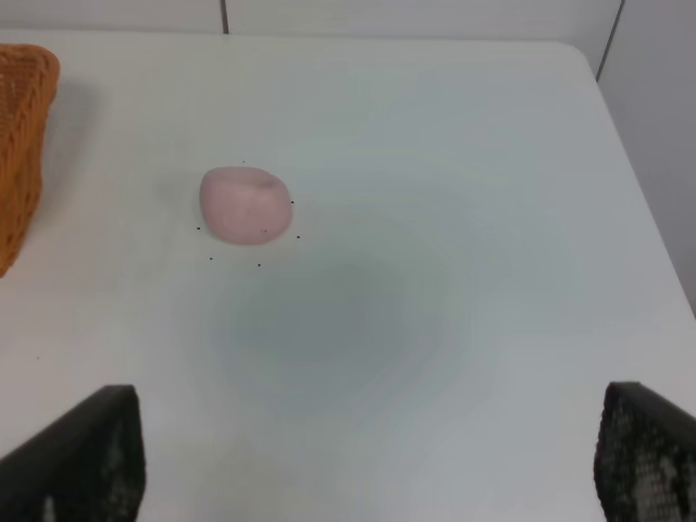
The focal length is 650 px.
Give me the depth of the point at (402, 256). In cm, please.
48.4 cm
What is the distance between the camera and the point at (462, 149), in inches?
22.1 in
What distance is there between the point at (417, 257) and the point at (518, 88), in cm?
23.4 cm
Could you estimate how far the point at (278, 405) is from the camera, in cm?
40.7 cm
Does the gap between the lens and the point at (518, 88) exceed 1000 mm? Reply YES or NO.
NO
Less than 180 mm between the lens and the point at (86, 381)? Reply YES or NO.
NO
